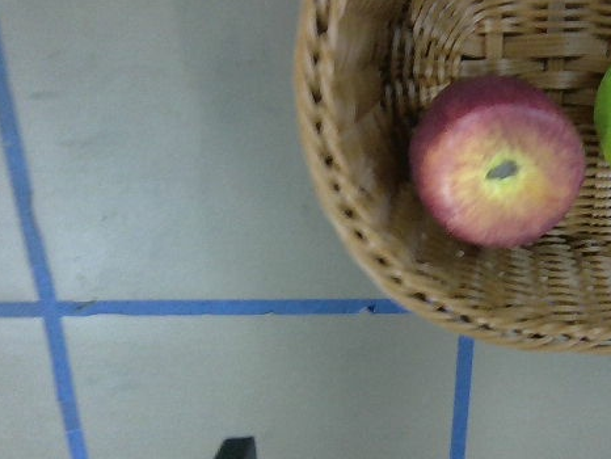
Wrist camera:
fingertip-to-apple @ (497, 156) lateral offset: 3cm to the right
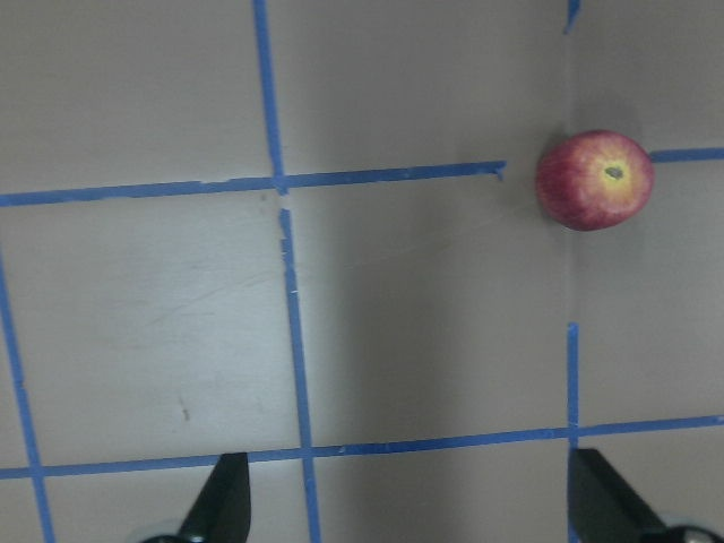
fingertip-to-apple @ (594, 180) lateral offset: 15cm to the right
